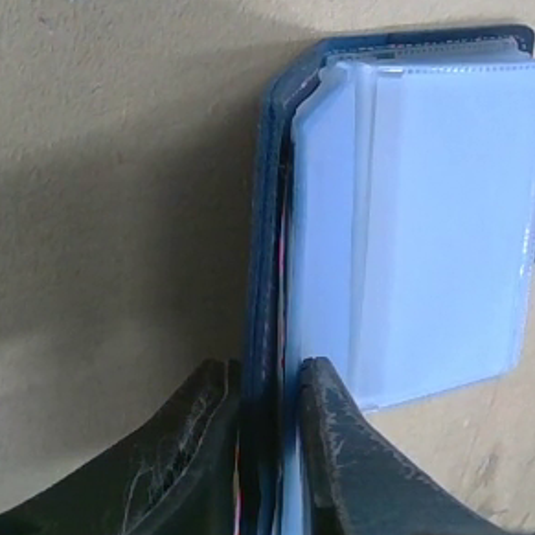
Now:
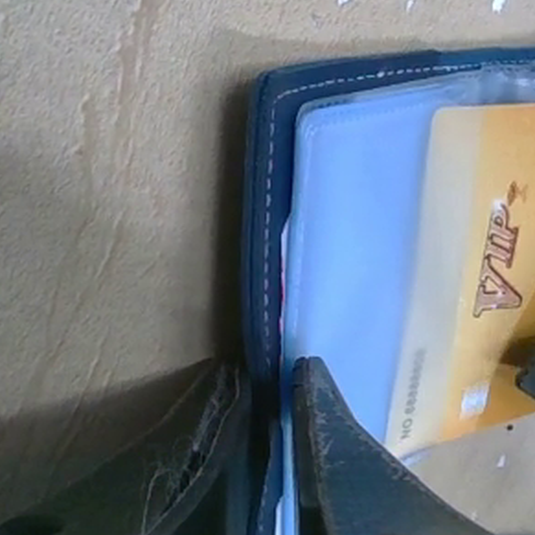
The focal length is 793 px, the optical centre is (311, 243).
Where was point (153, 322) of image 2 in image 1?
out of view
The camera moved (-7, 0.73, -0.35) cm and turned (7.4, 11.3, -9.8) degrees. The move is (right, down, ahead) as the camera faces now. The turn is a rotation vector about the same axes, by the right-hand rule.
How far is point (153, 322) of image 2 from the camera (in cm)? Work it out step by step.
In image 1: out of view, so can't triangulate
Estimated depth ≈ 13.4 cm
